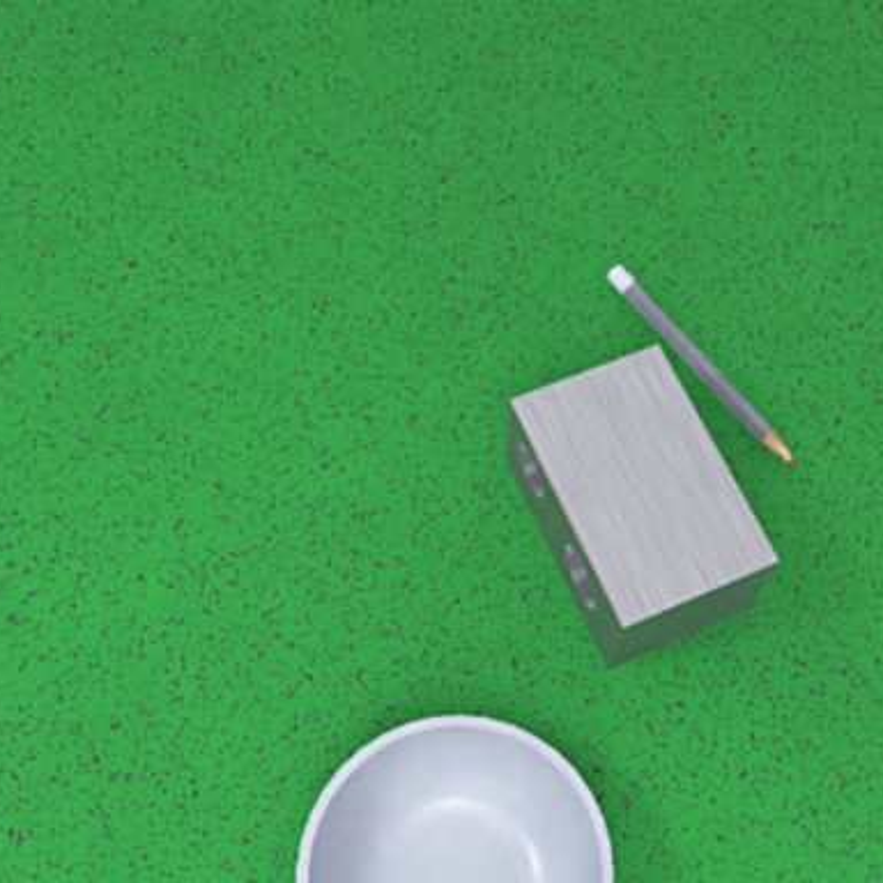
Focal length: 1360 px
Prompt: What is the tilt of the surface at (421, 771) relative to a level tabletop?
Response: about 50°

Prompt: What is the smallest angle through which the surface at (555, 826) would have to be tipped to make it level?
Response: about 49°

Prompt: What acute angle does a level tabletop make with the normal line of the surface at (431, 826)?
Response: about 90°

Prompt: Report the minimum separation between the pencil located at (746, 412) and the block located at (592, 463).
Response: about 2 cm

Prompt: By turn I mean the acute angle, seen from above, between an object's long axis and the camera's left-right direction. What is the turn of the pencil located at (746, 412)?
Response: about 53°

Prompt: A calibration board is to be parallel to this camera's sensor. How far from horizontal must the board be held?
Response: about 26°

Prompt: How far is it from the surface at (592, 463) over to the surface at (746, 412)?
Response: about 8 cm

